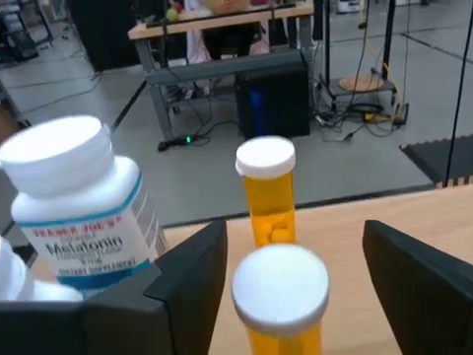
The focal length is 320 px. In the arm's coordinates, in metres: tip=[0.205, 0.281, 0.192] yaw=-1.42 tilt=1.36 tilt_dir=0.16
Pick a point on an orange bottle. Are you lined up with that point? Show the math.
Orange bottle: at (279, 301)
Going straight down, the gripper lands at: (294, 325)
Error right in the picture ≈ -0.006 m
Error up in the picture ≈ -0.031 m (measured in the arm's xy plane; from this camera angle, the point appears above the landing spot)
Picture right, in the arm's axes = (cos(yaw), sin(yaw)) = (cos(-1.42), sin(-1.42)) = (0.150, -0.989)
Picture up, in the arm's axes = (-sin(yaw), cos(yaw)) = (0.989, 0.150)
Move = error right × picture right + error up × picture up = -0.006 × (0.150, -0.989) + (-0.031) × (0.989, 0.150) = (-0.032, 0.001) m
Target = tip + move = (0.205, 0.281) + (-0.032, 0.001) = (0.173, 0.282) m
Length of the move = √((-0.032)² + 0.001²) = 0.032 m
Lined up (within 0.02 m)? 0.032 ≥ 0.02, so no
